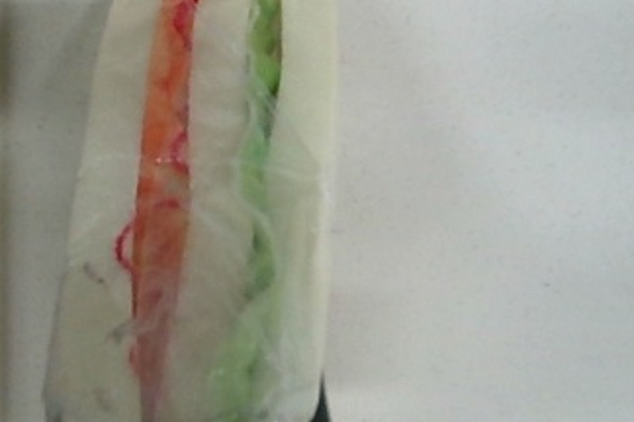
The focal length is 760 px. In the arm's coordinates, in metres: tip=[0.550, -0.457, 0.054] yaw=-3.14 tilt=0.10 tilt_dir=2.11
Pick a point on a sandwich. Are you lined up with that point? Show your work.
Sandwich: at (194, 268)
Where the gripper would land: (207, 298)
Gap right in the picture: about 0.000 m
Gap up in the picture: about 0.046 m
Picture right, in the arm's axes = (cos(yaw), sin(yaw)) = (cos(-3.14), sin(-3.14)) = (-1.000, -0.002)
Picture up, in the arm's axes = (-sin(yaw), cos(yaw)) = (0.002, -1.000)
Move = gap right * picture right + gap up * picture up = 0.000 * (-1.000, -0.002) + 0.046 * (0.002, -1.000) = (0.000, -0.046) m
New position = tip + move = (0.550, -0.457) + (0.000, -0.046) = (0.550, -0.503) m
Length of the move = sqrt(0.000^2 + (-0.046)^2) = 0.046 m
Lined up (within 0.02 m)? 0.046 >= 0.02, so no
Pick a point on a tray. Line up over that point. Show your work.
Tray: at (570, 71)
Where the gripper would land: (207, 298)
Gap right in the picture: about 0.097 m
Gap up in the picture: about 0.063 m
Picture right, in the arm's axes = (cos(yaw), sin(yaw)) = (cos(-3.14), sin(-3.14)) = (-1.000, -0.002)
Picture up, in the arm's axes = (-sin(yaw), cos(yaw)) = (0.002, -1.000)
Move = gap right * picture right + gap up * picture up = 0.097 * (-1.000, -0.002) + 0.063 * (0.002, -1.000) = (-0.097, -0.063) m
New position = tip + move = (0.550, -0.457) + (-0.097, -0.063) = (0.453, -0.520) m
Length of the move = sqrt((-0.097)^2 + (-0.063)^2) = 0.116 m
Lined up before the move (within 0.02 m)? 0.116 >= 0.02, so no
